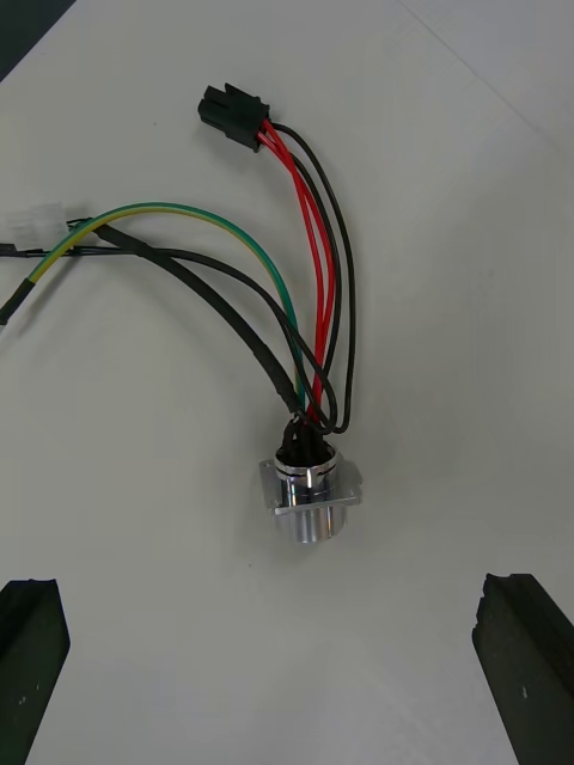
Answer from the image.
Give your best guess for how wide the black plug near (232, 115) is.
Close to 1.7cm.
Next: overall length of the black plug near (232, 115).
I'd say 2.5cm.
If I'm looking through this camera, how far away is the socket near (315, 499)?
Approximately 15.9cm.
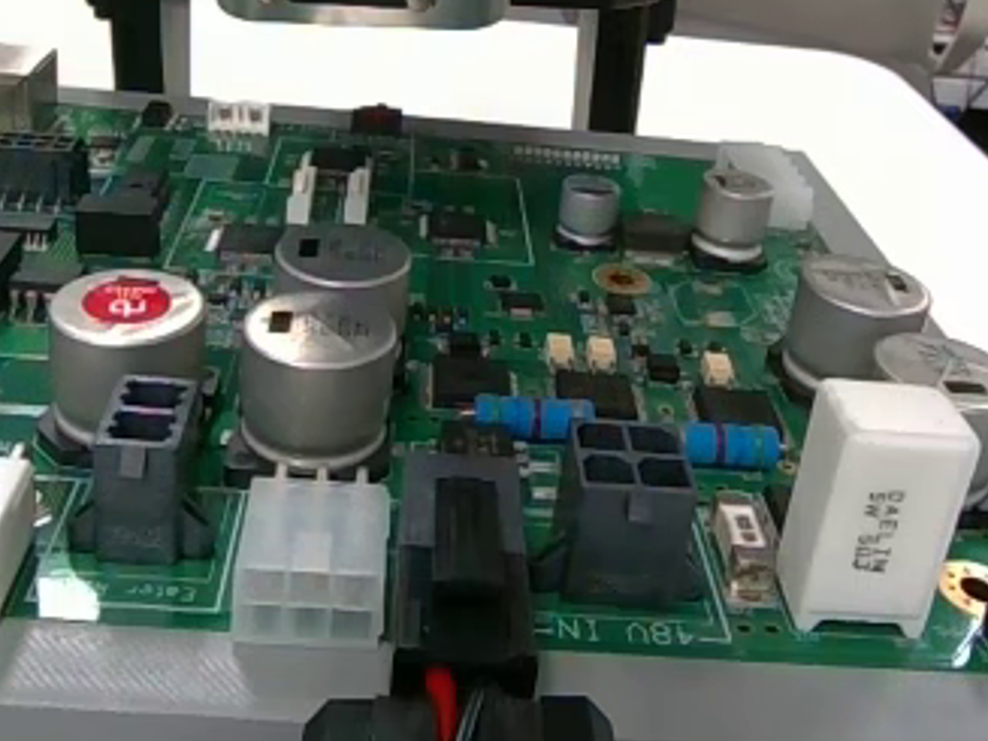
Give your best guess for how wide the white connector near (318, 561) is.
Close to 1.4cm.
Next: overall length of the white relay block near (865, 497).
I'd say 2.5cm.
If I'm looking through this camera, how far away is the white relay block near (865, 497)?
Approximately 11.5cm.
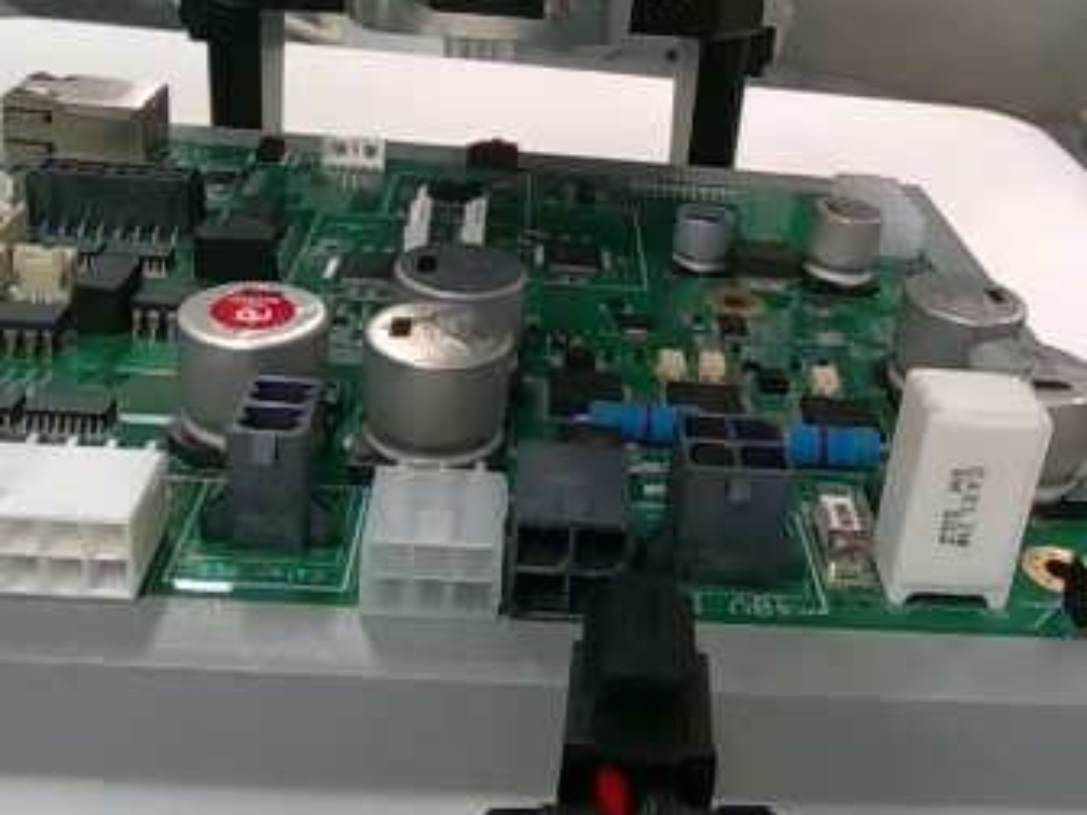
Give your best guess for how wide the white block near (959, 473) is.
Close to 1.5cm.
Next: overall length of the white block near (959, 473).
I'd say 2.5cm.
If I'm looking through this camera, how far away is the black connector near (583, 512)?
Approximately 13.5cm.
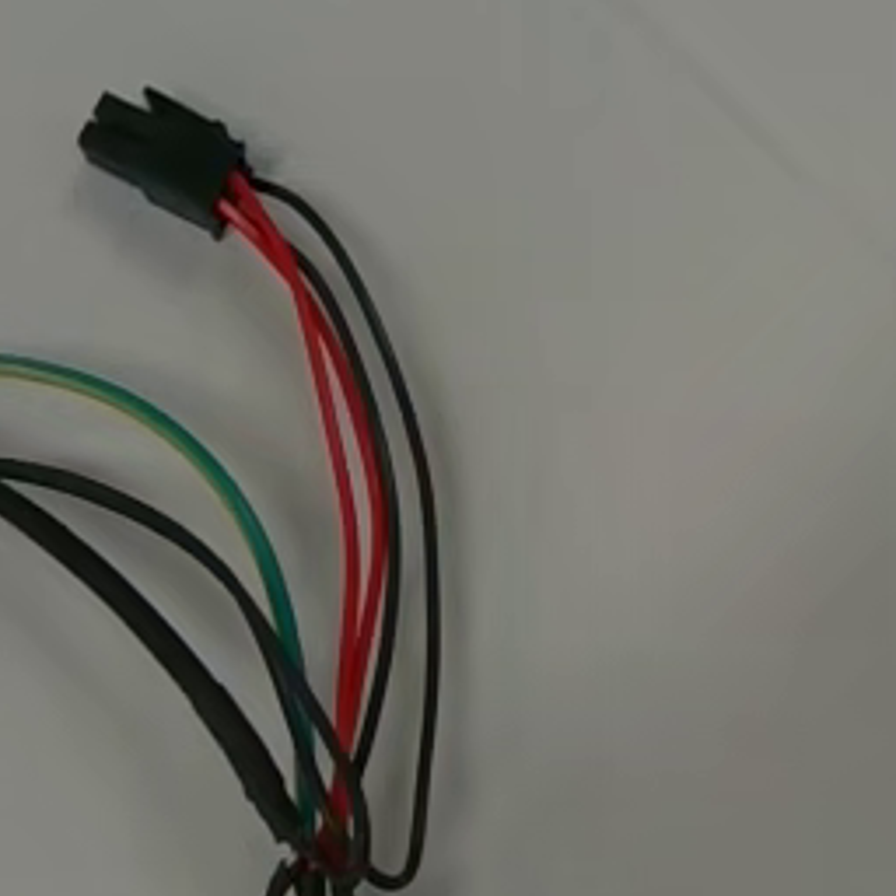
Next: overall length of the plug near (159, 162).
I'd say 2.6cm.
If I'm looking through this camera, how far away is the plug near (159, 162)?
Approximately 22.0cm.
